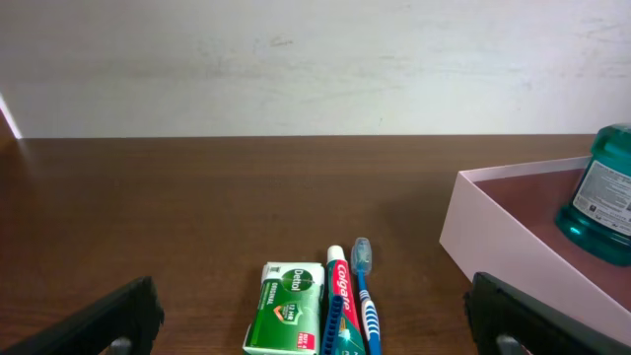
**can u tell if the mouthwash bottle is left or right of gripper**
right

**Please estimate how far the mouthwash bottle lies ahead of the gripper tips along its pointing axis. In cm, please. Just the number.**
20.7

